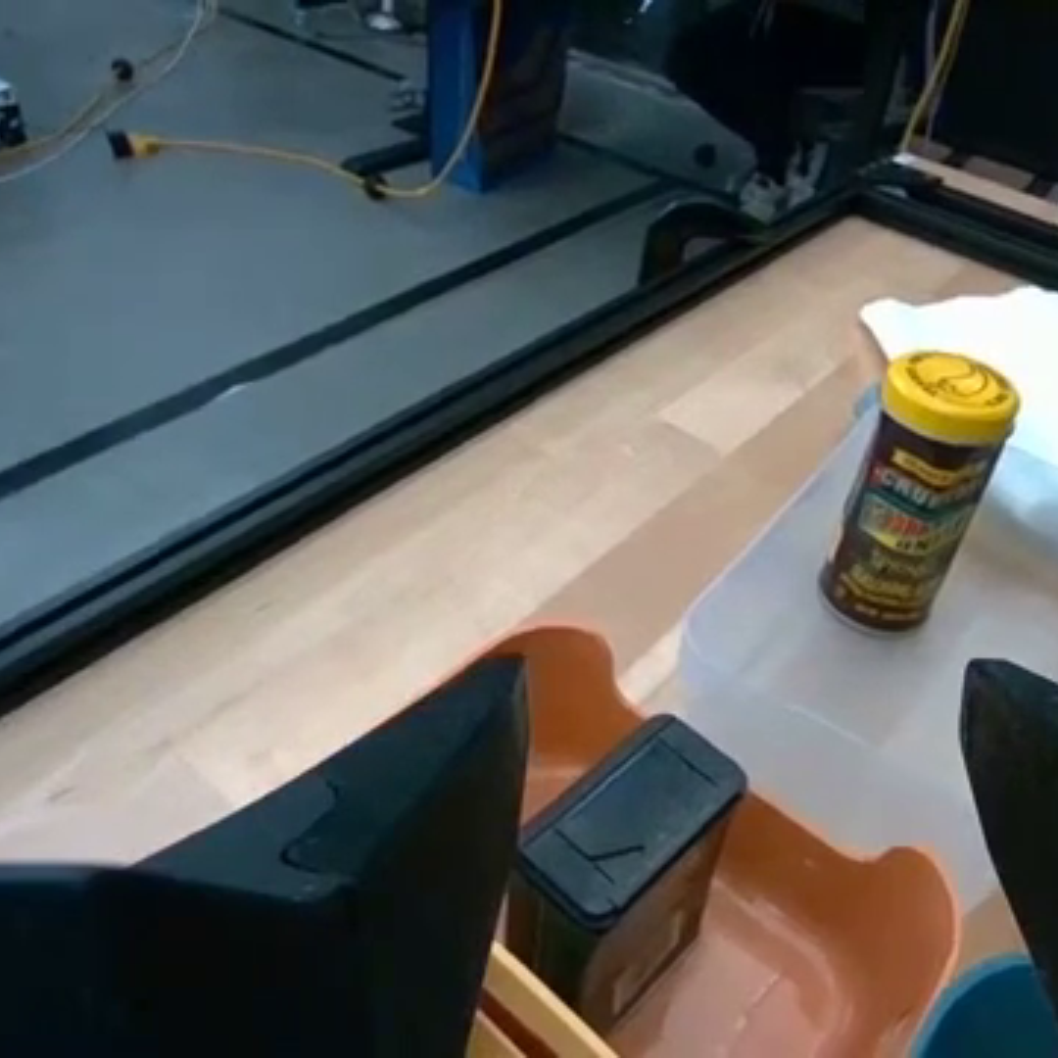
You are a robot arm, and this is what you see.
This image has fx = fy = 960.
0.7 in wide hole, the yellow-capped bottle pass or not
A: No
B: Yes
A
How far is it from the black-capped container @ (624, 847) over to the yellow-capped bottle @ (921, 489)?
A: 3.6 in
B: 7.7 in
B
longest dimension the yellow-capped bottle
A: 2.9 in
B: 4.6 in
B
Need depth of the yellow-capped bottle from the camera.
A: 29.0 in
B: 9.6 in
C: 20.1 in
D: 13.9 in
D
Could you estimate how far the black-capped container is from the camera?
A: 16.5 in
B: 8.6 in
C: 31.5 in
B
